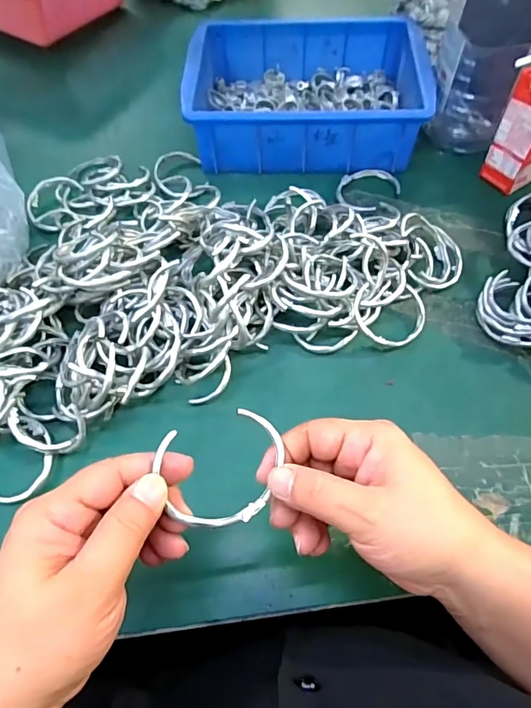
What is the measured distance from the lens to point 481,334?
0.390 metres

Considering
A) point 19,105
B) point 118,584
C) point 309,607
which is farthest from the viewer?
point 19,105

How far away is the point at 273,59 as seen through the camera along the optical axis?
1.790 feet

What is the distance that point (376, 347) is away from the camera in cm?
38.7

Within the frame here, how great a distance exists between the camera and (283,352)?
0.387m

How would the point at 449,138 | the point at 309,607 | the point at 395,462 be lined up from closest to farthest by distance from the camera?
the point at 395,462 → the point at 309,607 → the point at 449,138

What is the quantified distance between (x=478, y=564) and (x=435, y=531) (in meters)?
0.025

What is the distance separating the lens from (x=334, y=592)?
30.2 centimetres

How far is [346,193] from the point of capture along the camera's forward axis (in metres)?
0.480

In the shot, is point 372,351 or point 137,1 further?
point 137,1

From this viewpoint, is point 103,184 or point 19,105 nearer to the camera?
point 103,184

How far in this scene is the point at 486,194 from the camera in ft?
1.557

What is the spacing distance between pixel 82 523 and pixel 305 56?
1.817 ft

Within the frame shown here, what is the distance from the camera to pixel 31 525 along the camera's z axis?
19.5 centimetres

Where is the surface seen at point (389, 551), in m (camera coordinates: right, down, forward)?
(0.056, 0.088, 0.208)

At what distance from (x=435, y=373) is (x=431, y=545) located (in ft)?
0.618

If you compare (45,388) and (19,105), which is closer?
(45,388)

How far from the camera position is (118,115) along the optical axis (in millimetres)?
567

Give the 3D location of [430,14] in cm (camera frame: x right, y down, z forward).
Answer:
(17.7, -36.4, 49.7)

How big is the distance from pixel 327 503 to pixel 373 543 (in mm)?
26

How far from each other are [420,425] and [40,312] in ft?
1.010

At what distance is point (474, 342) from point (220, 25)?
0.443 metres

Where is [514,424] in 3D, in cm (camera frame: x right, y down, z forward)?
(18.9, 5.4, 35.1)
